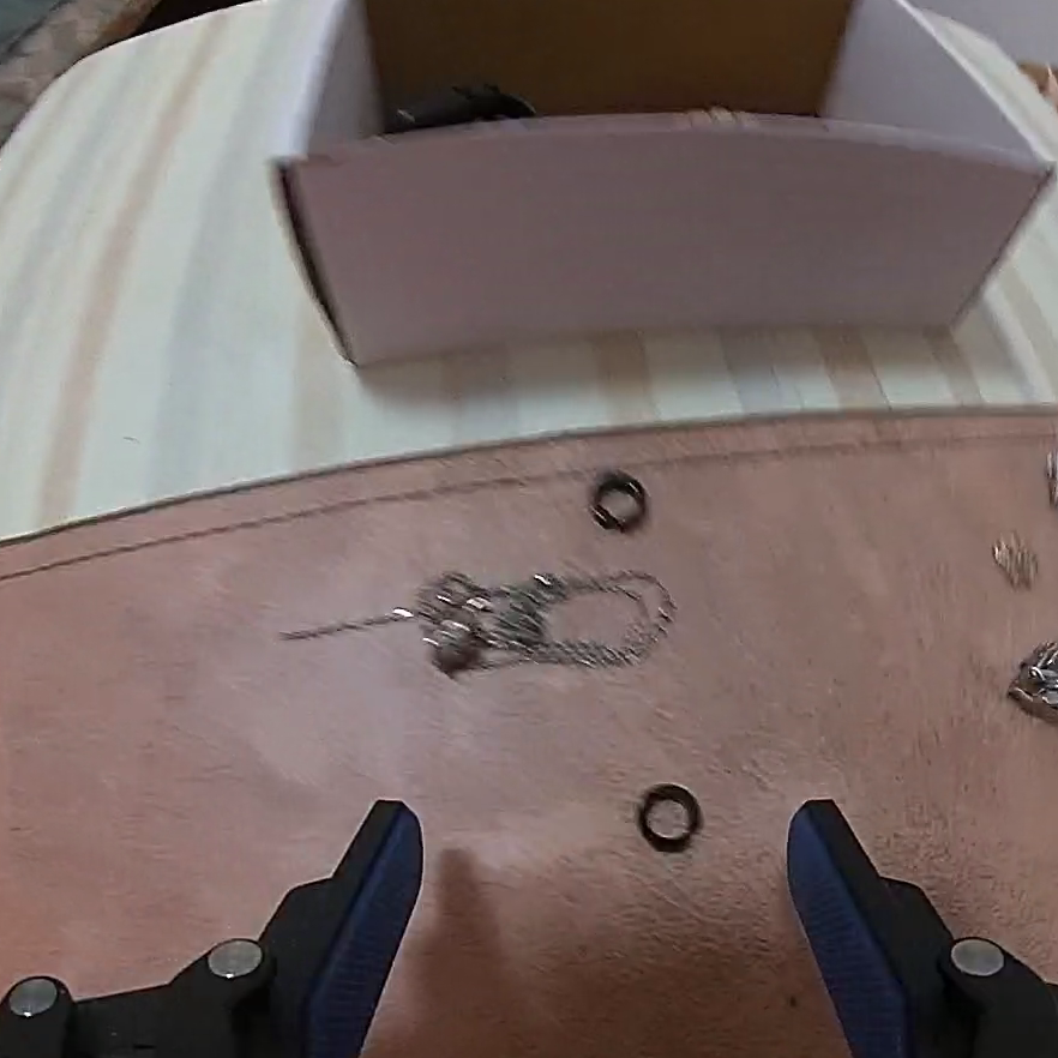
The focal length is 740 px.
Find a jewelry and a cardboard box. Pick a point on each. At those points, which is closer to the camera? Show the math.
Jewelry: pixel (473, 625), depth ≈ 15.9 cm
Cardboard box: pixel (752, 144), depth ≈ 12.7 cm
Depths: 12.7 < 15.9
Closer to the camera: cardboard box
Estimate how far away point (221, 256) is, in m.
0.194
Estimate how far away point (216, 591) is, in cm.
15.8
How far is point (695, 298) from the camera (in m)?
0.176
